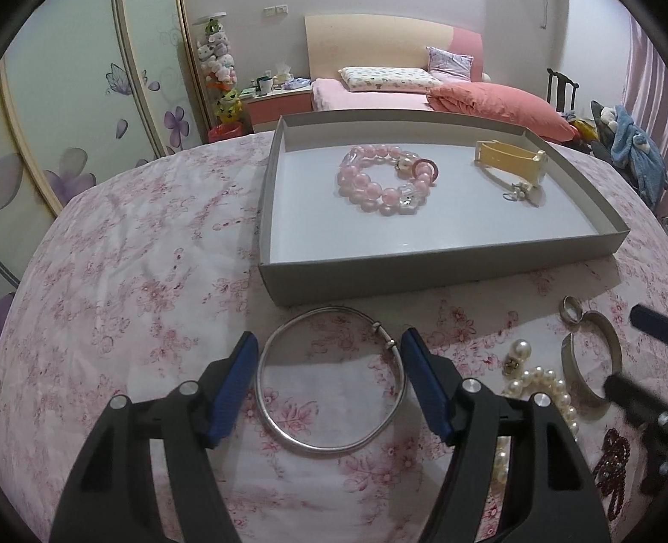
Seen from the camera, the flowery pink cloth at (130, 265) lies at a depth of 0.17 m.
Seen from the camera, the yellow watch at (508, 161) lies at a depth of 0.20 m.
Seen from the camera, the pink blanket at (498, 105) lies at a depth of 0.81 m.
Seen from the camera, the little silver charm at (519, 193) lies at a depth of 0.20 m.
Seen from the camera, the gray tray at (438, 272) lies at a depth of 0.13 m.
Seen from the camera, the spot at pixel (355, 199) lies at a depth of 0.19 m.
